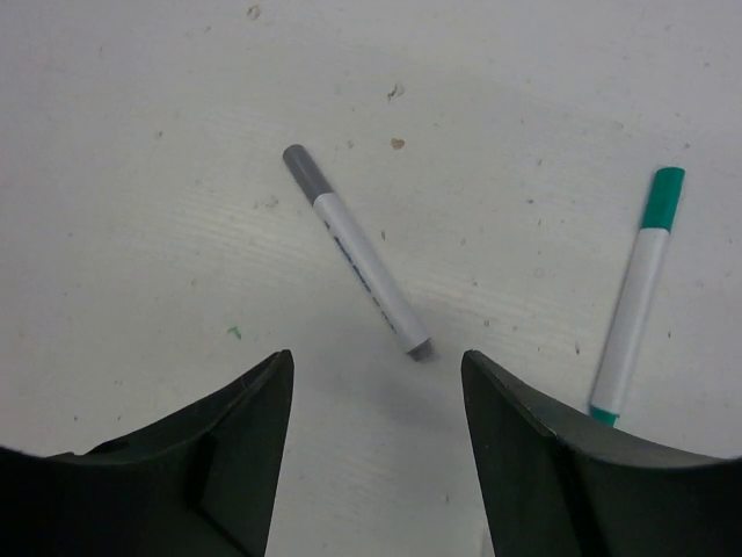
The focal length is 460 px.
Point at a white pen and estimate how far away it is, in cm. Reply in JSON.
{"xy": [343, 229], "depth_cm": 22.6}
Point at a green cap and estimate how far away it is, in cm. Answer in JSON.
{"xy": [661, 209], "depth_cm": 21.0}
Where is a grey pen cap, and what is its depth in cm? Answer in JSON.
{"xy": [307, 174], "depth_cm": 22.6}
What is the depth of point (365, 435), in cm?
22.1
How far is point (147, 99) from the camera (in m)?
0.243
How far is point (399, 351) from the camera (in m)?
0.223
